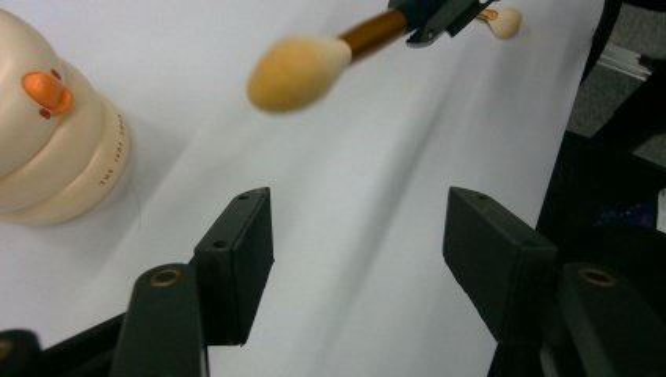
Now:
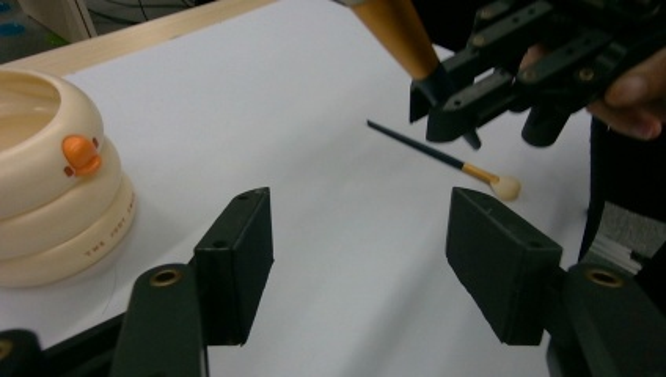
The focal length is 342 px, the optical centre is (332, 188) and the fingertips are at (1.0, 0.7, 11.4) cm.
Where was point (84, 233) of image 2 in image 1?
[89, 166]
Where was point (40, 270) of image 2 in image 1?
[69, 206]
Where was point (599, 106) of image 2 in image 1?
out of view
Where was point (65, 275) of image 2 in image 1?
[92, 205]
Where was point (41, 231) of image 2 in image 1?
[52, 174]
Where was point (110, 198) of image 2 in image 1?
[99, 127]
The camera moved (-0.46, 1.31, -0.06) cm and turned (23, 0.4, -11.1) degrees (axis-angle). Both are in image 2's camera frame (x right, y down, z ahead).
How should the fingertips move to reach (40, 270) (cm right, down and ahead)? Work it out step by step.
Match in image 1: (69, 206)
Lens distortion: small, but the point shifts too little to triangulate reliably
Depth ≈ 19.3 cm
Right of the camera ≈ -16.7 cm
Down from the camera ≈ 4.7 cm
From the fingertips = (right, down, depth) - fingertips = (-16.7, 4.7, 19.3) - (1.0, 0.7, 11.4) = (-17.7, 4.0, 7.9) cm
Would closing now pinch that exact spot? no
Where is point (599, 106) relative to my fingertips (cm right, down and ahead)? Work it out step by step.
Match in image 1: out of view, so can't triangulate
Depth ≈ 16.7 cm
Right of the camera ≈ 13.2 cm
Down from the camera ≈ -4.1 cm
From the fingertips = (right, down, depth) - fingertips = (13.2, -4.1, 16.7) - (1.0, 0.7, 11.4) = (12.2, -4.8, 5.3) cm
Would closing now pinch that exact spot? no
